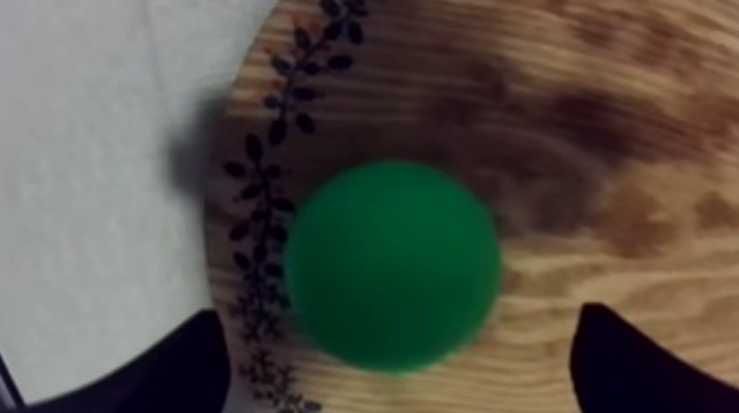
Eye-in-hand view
Q1. Work out whether the round wooden board @ (x=638, y=125) or the green pear @ (x=391, y=266) is the more distant one.
A1. The round wooden board is the more distant one.

Q2. Which one's further back, the spot at (x=6, y=281) or the spot at (x=253, y=82)?
A2. It would be the spot at (x=6, y=281).

Q3. Quick one: depth of the spot at (x=90, y=172)?
A3. The depth is 18.8 centimeters.

Q4. Distance, the green pear @ (x=391, y=266) to the round wooden board @ (x=638, y=125)?
A4. approx 10.7 centimeters

Q5. Looking at this photo, what's the depth of the spot at (x=641, y=62)?
A5. 17.1 centimeters or so.

